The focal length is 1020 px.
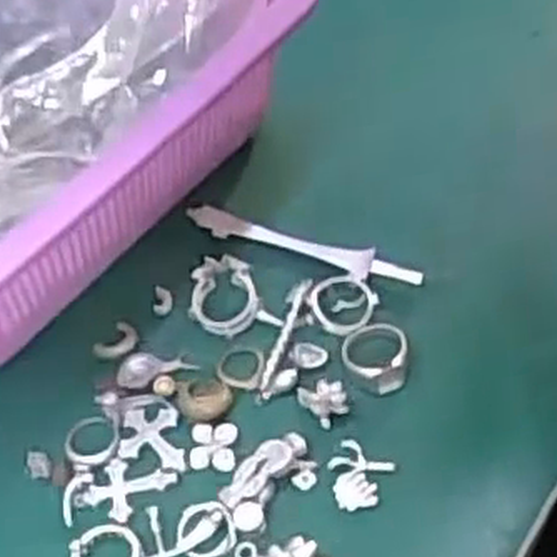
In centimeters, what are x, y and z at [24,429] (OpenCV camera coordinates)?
(-9.2, 5.5, 37.8)

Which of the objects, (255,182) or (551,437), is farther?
(255,182)

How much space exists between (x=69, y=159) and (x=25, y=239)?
0.07 meters

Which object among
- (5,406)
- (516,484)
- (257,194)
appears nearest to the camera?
(516,484)

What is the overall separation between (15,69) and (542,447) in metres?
0.26

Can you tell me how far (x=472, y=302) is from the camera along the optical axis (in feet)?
1.28

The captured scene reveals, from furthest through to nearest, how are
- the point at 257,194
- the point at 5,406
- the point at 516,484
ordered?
1. the point at 257,194
2. the point at 5,406
3. the point at 516,484

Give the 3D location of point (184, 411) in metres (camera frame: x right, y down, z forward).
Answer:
(-0.034, 0.048, 0.375)

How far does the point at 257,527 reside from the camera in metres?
0.34

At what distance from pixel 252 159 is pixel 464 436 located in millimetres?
157

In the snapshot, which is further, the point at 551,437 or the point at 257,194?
the point at 257,194

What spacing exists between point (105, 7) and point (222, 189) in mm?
94

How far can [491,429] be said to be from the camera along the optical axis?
0.36 meters

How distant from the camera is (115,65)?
0.42 metres

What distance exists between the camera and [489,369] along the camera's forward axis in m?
0.38

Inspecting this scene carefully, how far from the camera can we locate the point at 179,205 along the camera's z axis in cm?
42.4

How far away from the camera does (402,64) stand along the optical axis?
478 millimetres

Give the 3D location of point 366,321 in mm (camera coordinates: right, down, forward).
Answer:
(33, 16, 388)

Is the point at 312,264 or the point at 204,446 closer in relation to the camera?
the point at 204,446

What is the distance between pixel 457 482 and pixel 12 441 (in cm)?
16.1

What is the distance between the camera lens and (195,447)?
36.6cm

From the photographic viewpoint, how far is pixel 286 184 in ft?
1.44

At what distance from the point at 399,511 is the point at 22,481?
13.4 centimetres
